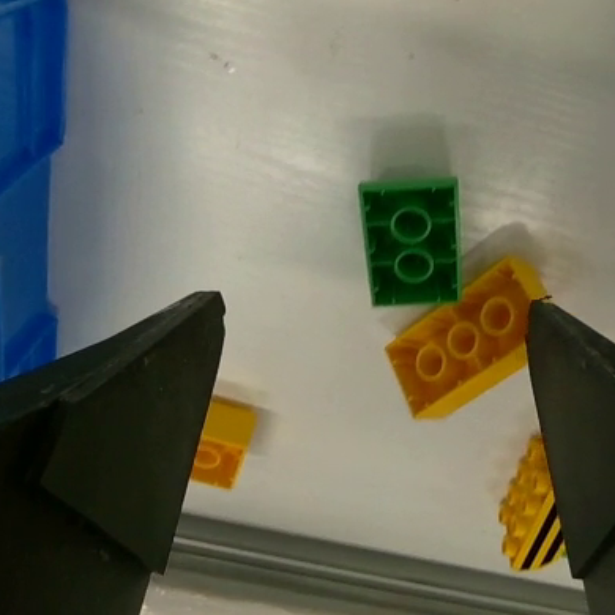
Input: Splitting the photo down the middle, which half would be wrong to throw away if the small green plastic brick at x=407, y=216 is needed, left or right?
Output: Right
Input: Left or right: which direction should I push the yellow brick at x=464, y=347 to widen its gap from the photo's centre line?
Output: Right
Input: If you swept your eyes up from the bottom edge of the picture, which of the small green plastic brick at x=407, y=216 or the yellow brick at x=464, y=347 would you come to first?
Output: The yellow brick
